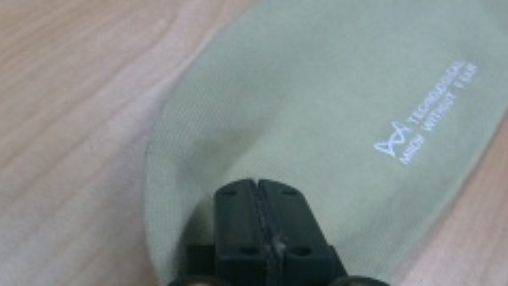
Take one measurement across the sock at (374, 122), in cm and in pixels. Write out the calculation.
Actual span ≈ 7.5 cm
Endpoints: (241, 17), (457, 188)
Span in the image = √((457 - 241)² + (188 - 17)²) = 275 px
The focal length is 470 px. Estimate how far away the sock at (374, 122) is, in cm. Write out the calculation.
Depth = focal length · actual span / span in the image = 470 · 7.5 / 275 = 12.8 cm
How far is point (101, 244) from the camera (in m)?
0.11
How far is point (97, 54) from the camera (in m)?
0.13
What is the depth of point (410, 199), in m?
0.12
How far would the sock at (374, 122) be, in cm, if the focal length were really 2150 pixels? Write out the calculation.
Depth = focal length · actual span / span in the image = 2150 · 7.5 / 275 = 58.6 cm
